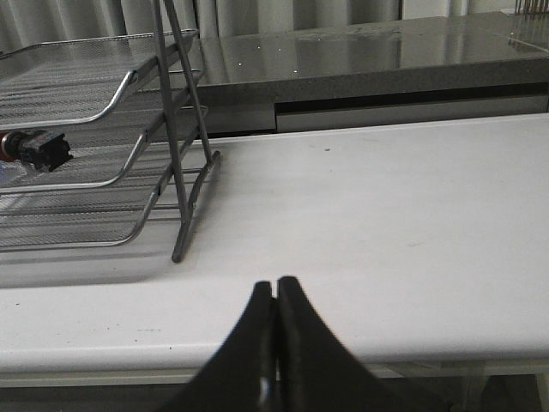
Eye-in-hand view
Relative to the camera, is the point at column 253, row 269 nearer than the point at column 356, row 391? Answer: no
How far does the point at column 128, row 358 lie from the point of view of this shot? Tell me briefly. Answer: About 345 millimeters.
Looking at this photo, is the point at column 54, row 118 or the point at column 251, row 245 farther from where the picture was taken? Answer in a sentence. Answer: It would be the point at column 251, row 245.
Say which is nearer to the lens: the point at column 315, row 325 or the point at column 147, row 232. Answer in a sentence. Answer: It looks like the point at column 315, row 325 is nearer.
